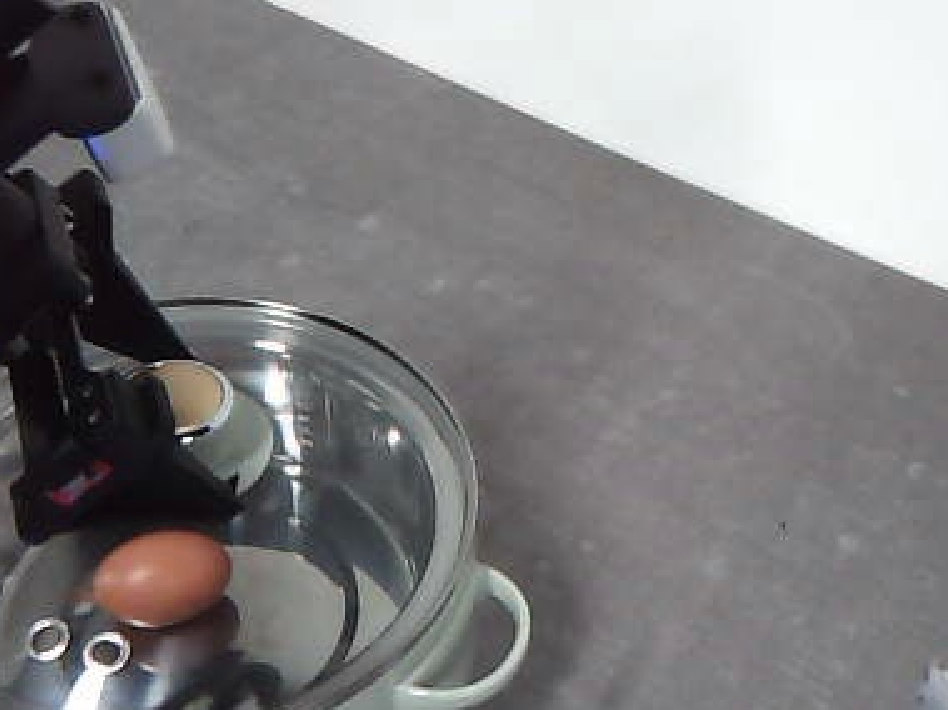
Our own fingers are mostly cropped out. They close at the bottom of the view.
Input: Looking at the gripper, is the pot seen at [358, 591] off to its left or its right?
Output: Left.
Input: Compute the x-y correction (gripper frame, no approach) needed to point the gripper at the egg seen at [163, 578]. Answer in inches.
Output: Left 6.9 inches / down 5.3 inches.
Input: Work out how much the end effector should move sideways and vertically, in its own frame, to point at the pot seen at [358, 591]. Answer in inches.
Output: Left 4.6 inches / down 7.3 inches.
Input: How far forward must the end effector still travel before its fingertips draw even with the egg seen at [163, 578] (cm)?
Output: 30.4 centimeters.
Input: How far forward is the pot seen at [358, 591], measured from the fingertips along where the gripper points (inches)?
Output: 15.4 inches.
